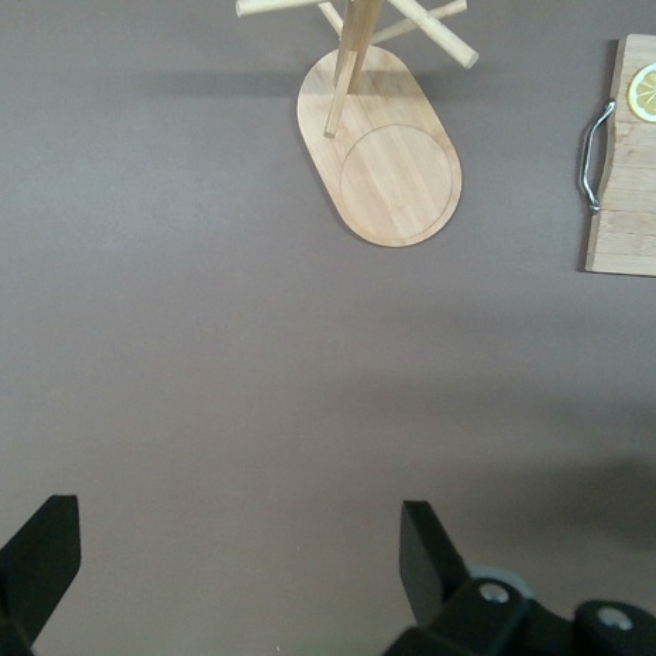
Question: How should the jaws travel relative to themselves to get to the thin dowel peg located at (268, 6)?
[A] right 5 mm, up 260 mm and forward 231 mm
[B] right 5 mm, down 260 mm and forward 231 mm
Answer: [A] right 5 mm, up 260 mm and forward 231 mm

